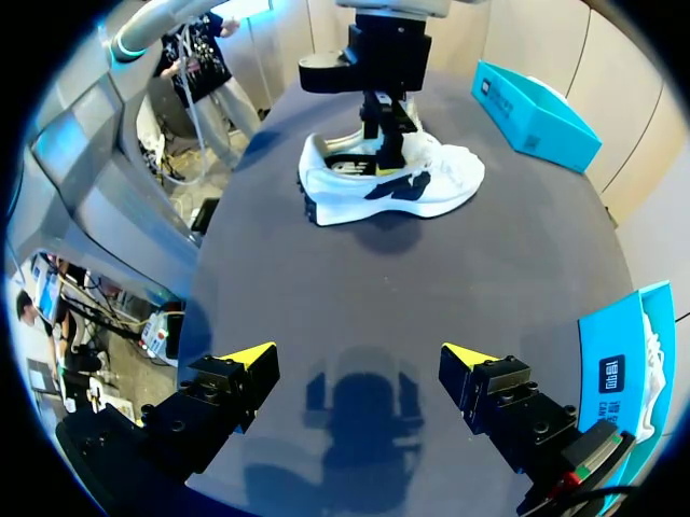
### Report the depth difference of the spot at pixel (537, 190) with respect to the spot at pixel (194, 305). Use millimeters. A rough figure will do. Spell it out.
Seventy millimetres.

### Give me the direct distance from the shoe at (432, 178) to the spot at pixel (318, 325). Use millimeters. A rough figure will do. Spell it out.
Two hundred forty-four millimetres.

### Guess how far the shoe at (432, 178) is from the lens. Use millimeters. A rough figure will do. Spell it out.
Two hundred eighty-one millimetres.

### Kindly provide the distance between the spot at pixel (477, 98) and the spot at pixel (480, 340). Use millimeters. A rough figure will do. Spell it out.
Seven hundred thirty-seven millimetres.

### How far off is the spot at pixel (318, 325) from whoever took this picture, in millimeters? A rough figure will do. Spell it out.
Two hundred sixty-eight millimetres.

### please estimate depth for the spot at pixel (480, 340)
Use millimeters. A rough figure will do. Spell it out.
Two hundred forty-eight millimetres.

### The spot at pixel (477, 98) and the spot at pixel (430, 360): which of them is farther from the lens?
The spot at pixel (477, 98).

